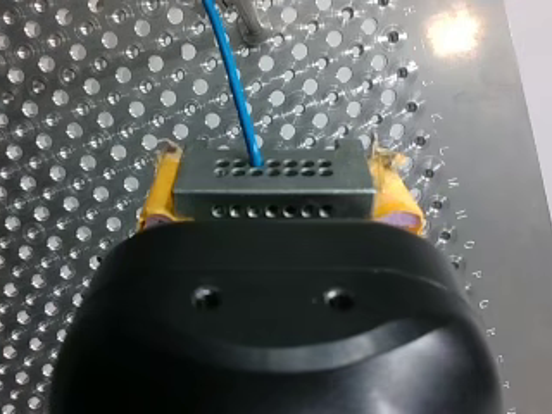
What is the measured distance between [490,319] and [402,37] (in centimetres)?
18.1

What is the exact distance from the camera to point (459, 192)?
0.312 metres

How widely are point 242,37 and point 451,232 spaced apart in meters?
0.169

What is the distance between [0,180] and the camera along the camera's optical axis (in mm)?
313

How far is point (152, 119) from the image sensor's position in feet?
0.996

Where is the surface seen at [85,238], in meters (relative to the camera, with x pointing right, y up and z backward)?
(-0.120, -0.020, -0.320)

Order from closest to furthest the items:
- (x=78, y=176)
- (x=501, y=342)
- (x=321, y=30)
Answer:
(x=321, y=30), (x=78, y=176), (x=501, y=342)

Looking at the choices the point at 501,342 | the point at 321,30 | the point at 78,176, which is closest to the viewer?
the point at 321,30

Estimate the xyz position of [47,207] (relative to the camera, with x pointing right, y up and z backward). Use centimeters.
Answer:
(-14.2, -0.1, -31.6)

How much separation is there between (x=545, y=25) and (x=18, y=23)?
296 mm

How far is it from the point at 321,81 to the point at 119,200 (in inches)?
5.55

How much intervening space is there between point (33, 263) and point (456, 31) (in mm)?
288

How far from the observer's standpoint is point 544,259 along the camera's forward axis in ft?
1.051

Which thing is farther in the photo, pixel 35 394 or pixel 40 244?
pixel 35 394

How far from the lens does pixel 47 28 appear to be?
0.293 meters

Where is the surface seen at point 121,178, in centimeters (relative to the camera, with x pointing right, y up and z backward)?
(-9.4, 1.7, -31.2)

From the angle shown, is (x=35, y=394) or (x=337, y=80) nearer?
(x=337, y=80)

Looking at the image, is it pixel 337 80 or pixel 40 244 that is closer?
pixel 337 80

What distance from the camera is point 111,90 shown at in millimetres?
300

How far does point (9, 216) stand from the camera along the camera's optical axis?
31.8cm

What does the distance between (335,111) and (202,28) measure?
0.089 metres

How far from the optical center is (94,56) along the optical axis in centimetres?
29.6

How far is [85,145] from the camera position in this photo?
308 mm
